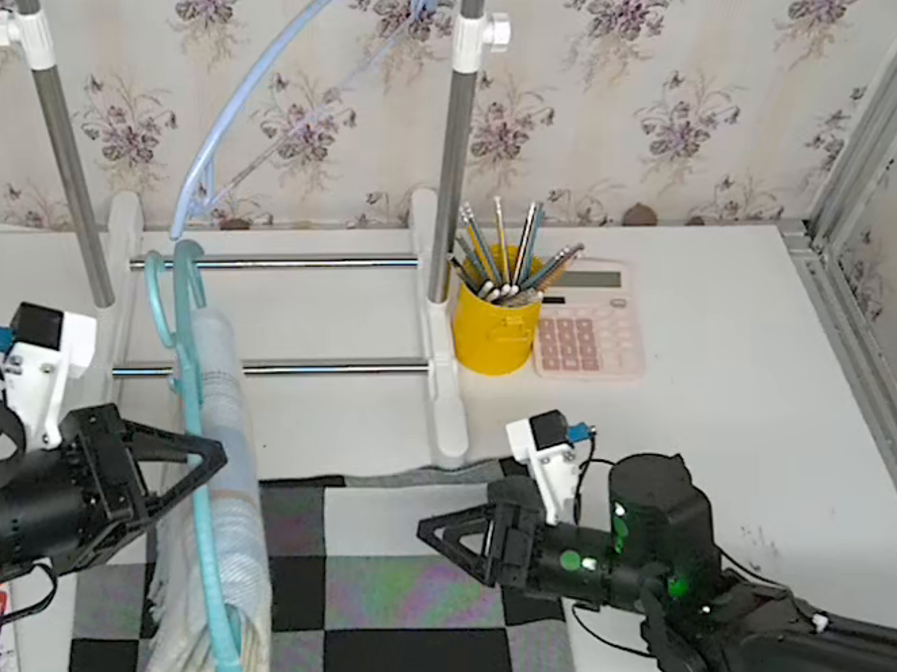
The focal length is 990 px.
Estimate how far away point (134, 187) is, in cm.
121.7
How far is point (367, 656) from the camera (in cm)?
87.9
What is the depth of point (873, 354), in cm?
117.2
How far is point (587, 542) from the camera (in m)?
0.752
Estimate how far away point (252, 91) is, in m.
0.769
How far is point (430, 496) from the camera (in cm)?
98.0
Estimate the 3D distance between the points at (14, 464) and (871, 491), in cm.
88.8
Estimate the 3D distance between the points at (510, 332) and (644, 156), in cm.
34.3
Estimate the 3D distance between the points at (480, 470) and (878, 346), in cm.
54.6
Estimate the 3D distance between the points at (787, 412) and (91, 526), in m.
0.829
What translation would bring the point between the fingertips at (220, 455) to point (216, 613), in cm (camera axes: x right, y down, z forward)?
0.1, 8.6, -3.1
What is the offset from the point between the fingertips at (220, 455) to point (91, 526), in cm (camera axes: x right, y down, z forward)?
-5.9, 2.5, -8.2
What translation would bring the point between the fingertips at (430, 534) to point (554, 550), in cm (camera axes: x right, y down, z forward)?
8.7, -0.4, -7.6
